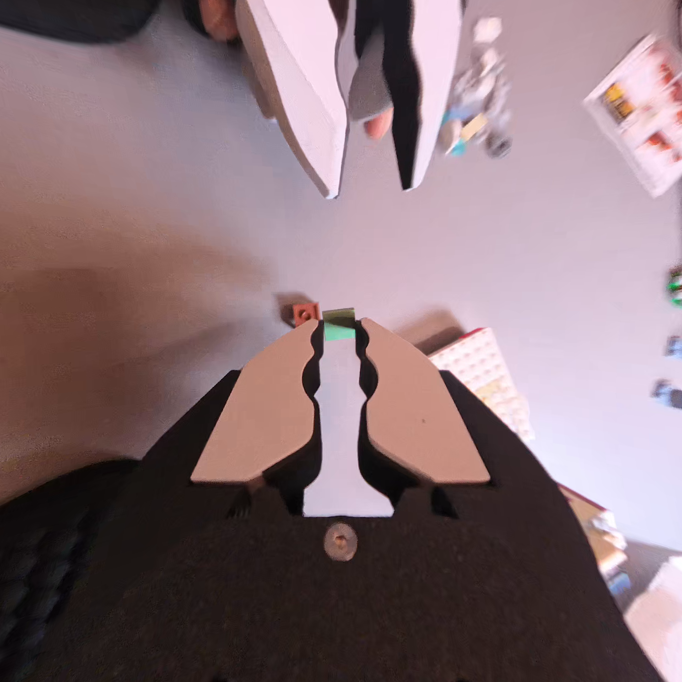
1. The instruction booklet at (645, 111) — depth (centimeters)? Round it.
22 centimeters.
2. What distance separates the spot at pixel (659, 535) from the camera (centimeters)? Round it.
24 centimeters.
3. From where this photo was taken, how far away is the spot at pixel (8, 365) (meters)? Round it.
0.16 meters.
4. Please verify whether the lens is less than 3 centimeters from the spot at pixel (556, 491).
No.
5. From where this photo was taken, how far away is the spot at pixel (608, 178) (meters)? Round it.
0.22 meters.
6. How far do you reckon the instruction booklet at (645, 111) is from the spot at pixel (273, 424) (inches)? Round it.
14 inches.
